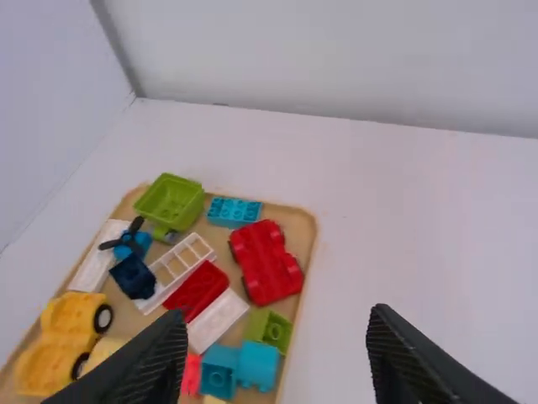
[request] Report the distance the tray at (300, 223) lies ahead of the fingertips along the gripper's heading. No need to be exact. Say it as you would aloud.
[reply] Twenty-eight centimetres
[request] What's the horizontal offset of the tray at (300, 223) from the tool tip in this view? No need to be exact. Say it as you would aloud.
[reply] Right by three centimetres
